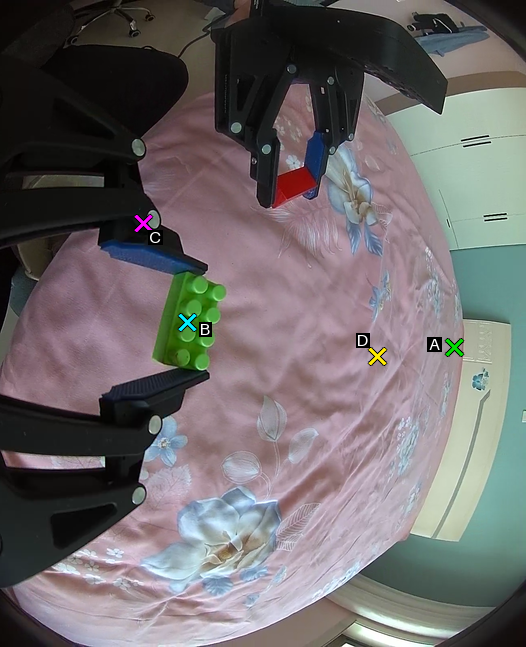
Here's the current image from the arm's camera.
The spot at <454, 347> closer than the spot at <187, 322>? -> nope
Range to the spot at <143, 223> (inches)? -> 2.7
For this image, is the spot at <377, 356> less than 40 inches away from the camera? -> yep
